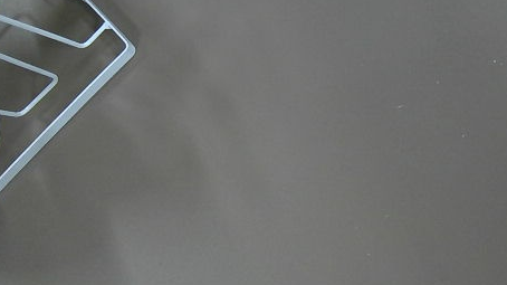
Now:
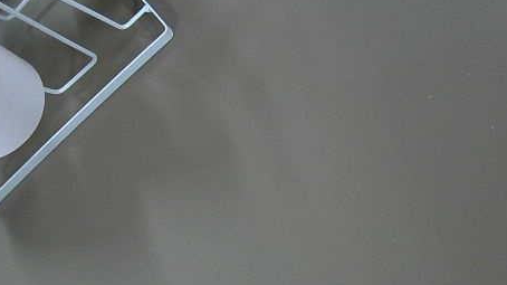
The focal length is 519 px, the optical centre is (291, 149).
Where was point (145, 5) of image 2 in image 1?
[105, 21]
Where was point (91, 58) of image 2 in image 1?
[51, 79]
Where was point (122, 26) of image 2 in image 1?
[82, 44]
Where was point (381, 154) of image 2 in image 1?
[351, 166]
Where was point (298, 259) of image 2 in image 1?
[271, 276]
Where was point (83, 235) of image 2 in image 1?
[51, 259]
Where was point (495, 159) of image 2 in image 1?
[467, 167]
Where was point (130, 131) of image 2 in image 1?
[95, 151]
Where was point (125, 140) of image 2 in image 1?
[91, 160]
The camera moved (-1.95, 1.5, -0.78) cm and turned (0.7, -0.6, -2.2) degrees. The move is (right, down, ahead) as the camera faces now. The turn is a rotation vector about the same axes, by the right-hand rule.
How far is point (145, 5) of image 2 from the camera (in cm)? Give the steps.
Same point in image 1: (105, 21)
Lens distortion: small
With the camera's turn undone = (105, 21) rotated by (-0.7, 0.6, 2.2) degrees = (117, 21)
Shift in x = 117 - 145 = -28 px
Pixels from centre = 117 - 291 = -174 px
Depth = (focal length × move right - pixels from centre × move ahead) / shift = (519 × (-1.95) - (-174) × (-0.78)) / (-28) = (-1012.05 - 135.72) / (-28) = -1147.77 / (-28) = 41.0 cm
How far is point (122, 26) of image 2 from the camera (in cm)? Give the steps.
Same point in image 1: (82, 44)
Lens distortion: small
With the camera's turn undone = (82, 44) rotated by (-0.7, 0.6, 2.2) degrees = (93, 43)
Shift in x = 93 - 122 = -29 px
Pixels from centre = 93 - 291 = -198 px
Depth = (focal length × move right - pixels from centre × move ahead) / shift = (519 × (-1.95) - (-198) × (-0.78)) / (-29) = (-1012.05 - 154.44) / (-29) = -1166.49 / (-29) = 40.2 cm
